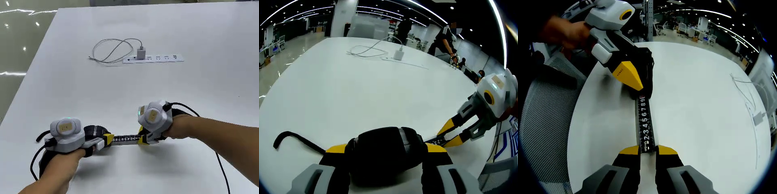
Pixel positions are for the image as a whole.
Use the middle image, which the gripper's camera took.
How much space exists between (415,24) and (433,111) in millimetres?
6818

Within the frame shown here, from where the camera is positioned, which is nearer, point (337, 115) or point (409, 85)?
point (337, 115)

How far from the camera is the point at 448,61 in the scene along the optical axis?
1.251 m

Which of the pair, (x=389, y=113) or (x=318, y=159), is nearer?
(x=318, y=159)

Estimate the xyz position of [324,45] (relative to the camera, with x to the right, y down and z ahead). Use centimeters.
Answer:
(-43.4, -35.8, 46.2)

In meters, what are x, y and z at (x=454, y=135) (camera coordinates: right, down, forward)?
(0.183, 0.105, 0.200)

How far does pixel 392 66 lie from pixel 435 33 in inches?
242.06

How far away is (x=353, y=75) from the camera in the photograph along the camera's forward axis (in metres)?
0.268

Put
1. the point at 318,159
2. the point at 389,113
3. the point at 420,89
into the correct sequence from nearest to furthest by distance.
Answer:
the point at 318,159, the point at 389,113, the point at 420,89

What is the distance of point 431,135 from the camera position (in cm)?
18.5

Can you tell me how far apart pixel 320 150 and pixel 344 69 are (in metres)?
0.258

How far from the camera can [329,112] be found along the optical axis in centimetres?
16.1

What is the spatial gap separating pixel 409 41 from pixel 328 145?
3542 mm

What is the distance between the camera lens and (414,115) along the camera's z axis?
8.55 inches

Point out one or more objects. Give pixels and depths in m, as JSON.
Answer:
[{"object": "tape measure", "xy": [384, 153], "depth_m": 0.064}]

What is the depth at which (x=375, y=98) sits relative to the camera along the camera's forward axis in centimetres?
22.3

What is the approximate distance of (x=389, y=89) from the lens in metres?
0.264

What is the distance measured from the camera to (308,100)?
16.1 centimetres
